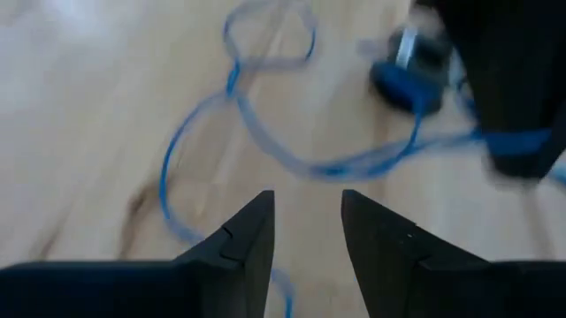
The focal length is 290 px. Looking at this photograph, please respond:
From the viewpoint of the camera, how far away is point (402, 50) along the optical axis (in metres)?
0.22

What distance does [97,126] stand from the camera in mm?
169

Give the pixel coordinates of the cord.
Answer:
(265, 132)

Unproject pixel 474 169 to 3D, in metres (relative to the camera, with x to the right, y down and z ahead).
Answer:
(0.144, 0.010, 0.212)

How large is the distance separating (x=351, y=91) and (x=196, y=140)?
128mm

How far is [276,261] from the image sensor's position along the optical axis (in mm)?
150

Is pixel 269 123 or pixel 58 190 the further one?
pixel 269 123

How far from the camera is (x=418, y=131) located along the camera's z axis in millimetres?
221

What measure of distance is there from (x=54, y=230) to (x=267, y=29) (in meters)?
0.21

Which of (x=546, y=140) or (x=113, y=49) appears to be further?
(x=113, y=49)

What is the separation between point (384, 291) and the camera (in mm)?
72

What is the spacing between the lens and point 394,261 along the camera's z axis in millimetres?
66

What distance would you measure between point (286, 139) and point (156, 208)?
90 mm

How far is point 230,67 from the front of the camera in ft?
0.71

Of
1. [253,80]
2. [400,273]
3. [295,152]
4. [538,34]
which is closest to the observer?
[400,273]

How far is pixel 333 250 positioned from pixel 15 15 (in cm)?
26.9

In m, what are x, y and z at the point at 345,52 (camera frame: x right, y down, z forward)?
(0.056, -0.092, 0.253)

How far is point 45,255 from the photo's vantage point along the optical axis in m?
0.13
